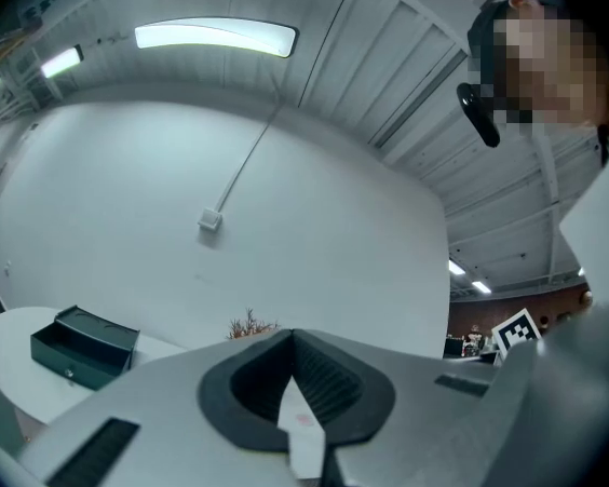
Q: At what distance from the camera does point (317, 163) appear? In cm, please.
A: 103.9 centimetres
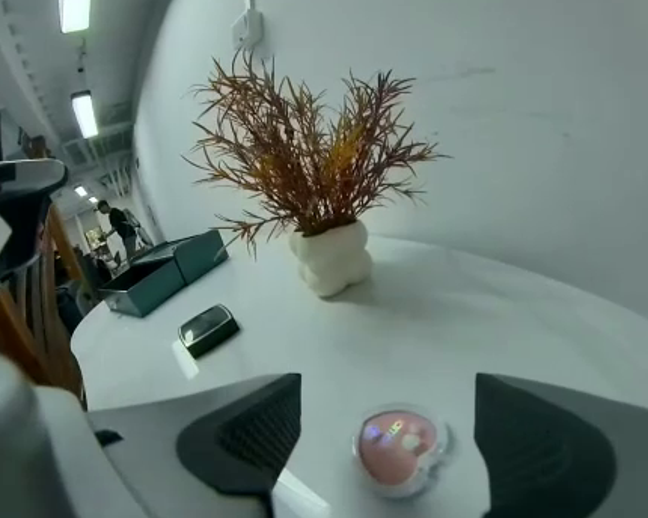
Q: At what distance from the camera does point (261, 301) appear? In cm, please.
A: 32.2 centimetres
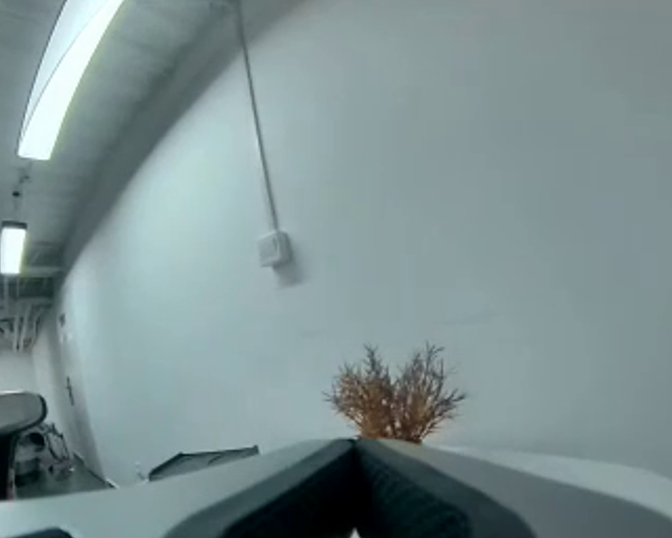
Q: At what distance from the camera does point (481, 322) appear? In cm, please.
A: 59.8 centimetres
